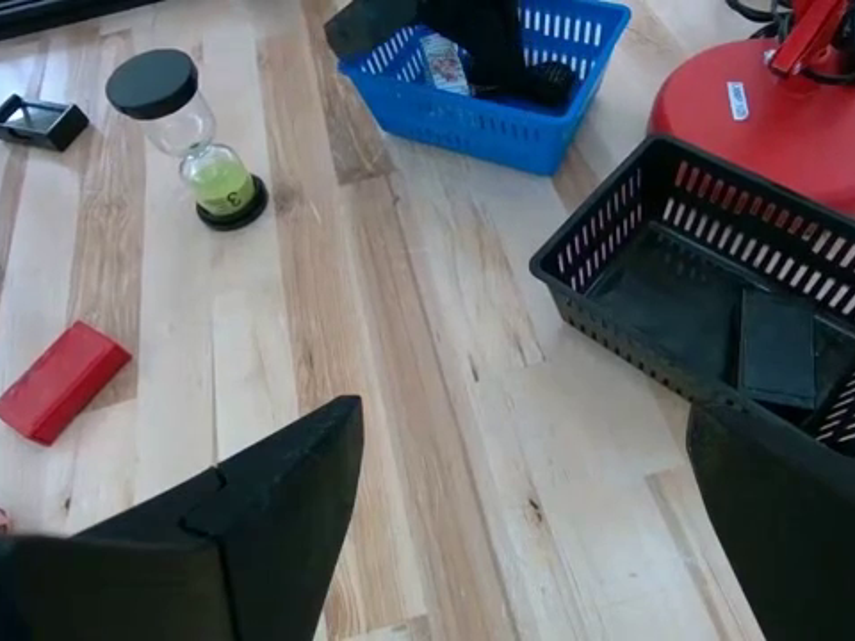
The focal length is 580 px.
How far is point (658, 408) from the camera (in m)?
0.284
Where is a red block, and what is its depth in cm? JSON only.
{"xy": [38, 406], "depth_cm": 29.9}
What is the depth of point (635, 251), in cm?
32.8
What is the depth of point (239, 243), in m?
0.365
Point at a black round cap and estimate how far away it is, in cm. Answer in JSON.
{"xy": [154, 82], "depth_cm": 29.3}
